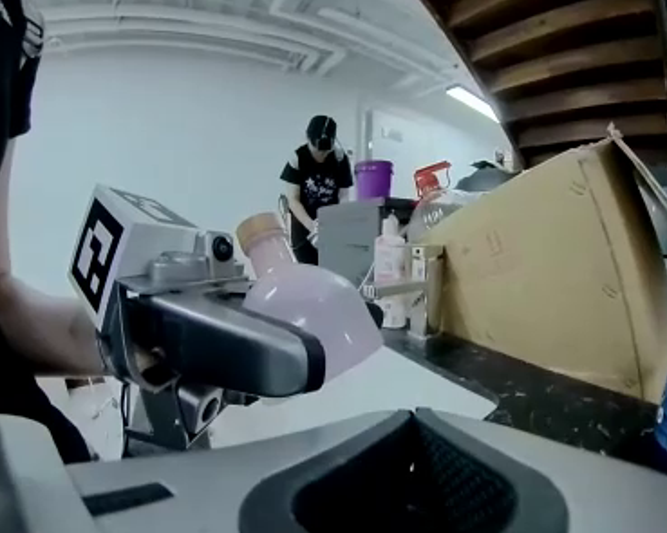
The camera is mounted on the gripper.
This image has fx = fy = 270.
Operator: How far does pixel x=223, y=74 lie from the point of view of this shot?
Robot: roughly 2.18 metres
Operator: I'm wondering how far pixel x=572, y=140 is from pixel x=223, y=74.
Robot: roughly 2.95 metres
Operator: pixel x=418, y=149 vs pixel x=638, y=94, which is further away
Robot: pixel x=418, y=149
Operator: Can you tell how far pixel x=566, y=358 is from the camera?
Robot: roughly 0.27 metres
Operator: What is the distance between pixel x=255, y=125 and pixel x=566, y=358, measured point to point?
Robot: roughly 2.70 metres
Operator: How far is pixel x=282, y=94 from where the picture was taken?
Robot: roughly 2.39 metres
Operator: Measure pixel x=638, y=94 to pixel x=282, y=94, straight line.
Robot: roughly 2.80 metres
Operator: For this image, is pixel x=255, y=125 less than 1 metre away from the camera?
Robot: nope
